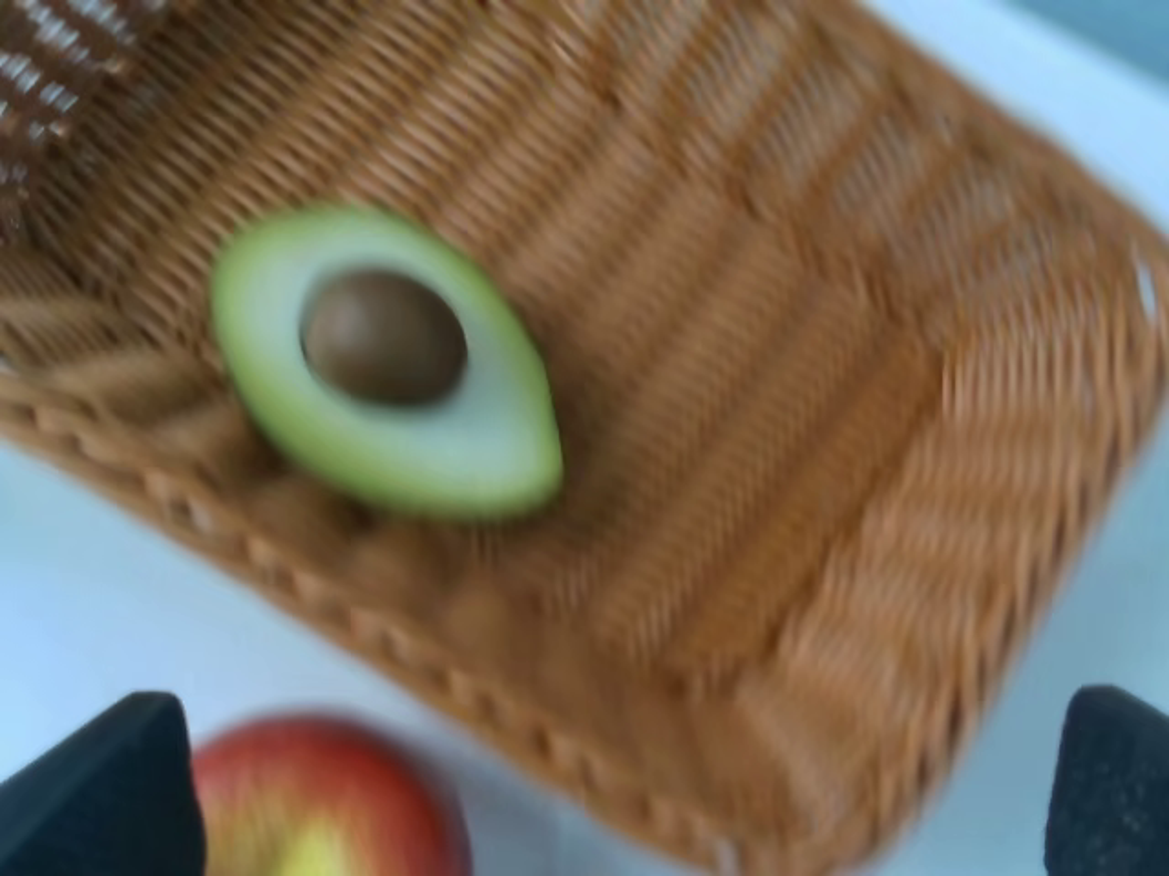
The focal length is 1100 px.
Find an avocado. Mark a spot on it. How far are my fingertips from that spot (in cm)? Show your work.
Where the fingertips would meet: at (624, 729), depth ≈ 12.0 cm
Avocado: at (384, 364), depth ≈ 24.6 cm
Ahead = object depth − fingertip depth = 24.6 − 12.0 = 12.6 cm
Right of the fingertips ≈ -4.9 cm
Down from the fingertips ≈ -4.9 cm
Distance = √(ahead² + right² + down²) = √(12.6² + (-4.9)² + (-4.9)²) = 14.4 cm
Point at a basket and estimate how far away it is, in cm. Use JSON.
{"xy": [850, 329], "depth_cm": 30.8}
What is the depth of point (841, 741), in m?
0.252
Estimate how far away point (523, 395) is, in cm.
27.0
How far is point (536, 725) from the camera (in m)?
0.230
